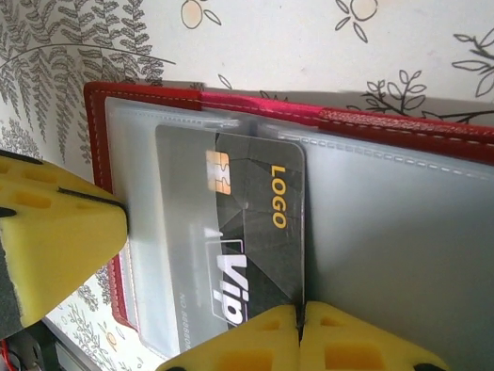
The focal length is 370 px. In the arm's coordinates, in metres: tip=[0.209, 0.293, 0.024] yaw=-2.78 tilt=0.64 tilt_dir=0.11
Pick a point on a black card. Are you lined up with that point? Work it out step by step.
Black card: at (246, 230)
Where the gripper would land if lowered straight down: (325, 298)
Offset right in the picture ≈ -0.017 m
Offset up in the picture ≈ 0.021 m
Picture right, in the arm's axes = (cos(yaw), sin(yaw)) = (cos(-2.78), sin(-2.78)) = (-0.935, -0.354)
Picture up, in the arm's axes = (-sin(yaw), cos(yaw)) = (0.354, -0.935)
Move = offset right × picture right + offset up × picture up = -0.017 × (-0.935, -0.354) + 0.021 × (0.354, -0.935) = (0.023, -0.014) m
Goal = tip + move = (0.209, 0.293) + (0.023, -0.014) = (0.232, 0.279) m
Length of the move = √(0.023² + (-0.014)²) = 0.027 m
Lined up (within 0.02 m)? 0.027 ≥ 0.02, so no
